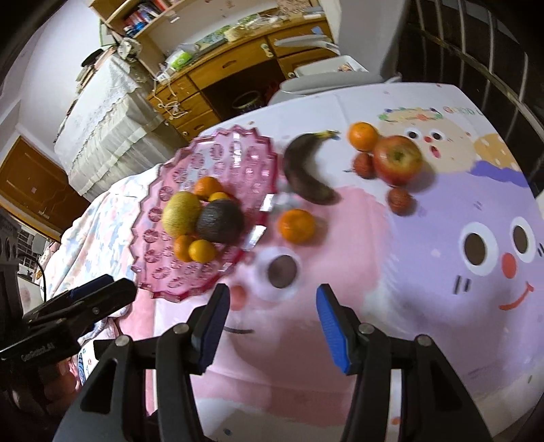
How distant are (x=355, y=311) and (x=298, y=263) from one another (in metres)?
0.088

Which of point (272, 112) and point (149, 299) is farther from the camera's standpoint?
point (149, 299)

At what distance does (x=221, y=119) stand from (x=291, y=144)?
1.189m

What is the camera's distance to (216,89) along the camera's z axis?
1.145 metres

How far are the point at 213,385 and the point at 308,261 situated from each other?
0.698 feet

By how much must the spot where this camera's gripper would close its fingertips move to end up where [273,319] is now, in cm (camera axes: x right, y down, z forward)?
(-0.1, 6.3, 10.0)

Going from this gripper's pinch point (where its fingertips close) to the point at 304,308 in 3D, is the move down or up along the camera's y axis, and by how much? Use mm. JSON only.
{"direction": "down", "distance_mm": 47}

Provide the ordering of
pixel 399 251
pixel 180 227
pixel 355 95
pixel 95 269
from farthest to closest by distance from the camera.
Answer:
pixel 95 269, pixel 355 95, pixel 180 227, pixel 399 251

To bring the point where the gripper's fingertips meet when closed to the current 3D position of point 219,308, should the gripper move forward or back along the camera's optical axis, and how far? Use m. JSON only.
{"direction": "back", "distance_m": 0.028}

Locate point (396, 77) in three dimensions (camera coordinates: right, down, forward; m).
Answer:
(0.341, -0.431, 0.372)

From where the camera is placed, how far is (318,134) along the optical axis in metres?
0.296

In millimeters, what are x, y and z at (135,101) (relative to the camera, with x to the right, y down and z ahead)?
(-935, -908, 967)

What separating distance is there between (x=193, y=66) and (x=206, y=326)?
1.292 metres

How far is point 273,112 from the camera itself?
39.1 centimetres

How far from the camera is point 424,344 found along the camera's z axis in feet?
0.199

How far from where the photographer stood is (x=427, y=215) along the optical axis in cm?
20.1

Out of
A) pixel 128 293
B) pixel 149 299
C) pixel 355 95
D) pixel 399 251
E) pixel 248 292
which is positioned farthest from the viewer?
pixel 149 299

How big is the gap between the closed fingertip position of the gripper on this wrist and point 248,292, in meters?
0.136

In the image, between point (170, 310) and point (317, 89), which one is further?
point (317, 89)

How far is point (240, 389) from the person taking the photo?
0.674 ft

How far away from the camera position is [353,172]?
26.3 cm

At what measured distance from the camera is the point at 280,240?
266mm

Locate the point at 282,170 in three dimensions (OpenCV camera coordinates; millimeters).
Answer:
(13, -89, 284)

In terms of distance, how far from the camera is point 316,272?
9.13 inches

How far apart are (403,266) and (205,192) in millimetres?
289

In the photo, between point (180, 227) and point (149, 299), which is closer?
point (180, 227)

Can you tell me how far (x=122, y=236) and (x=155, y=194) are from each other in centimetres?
51.5
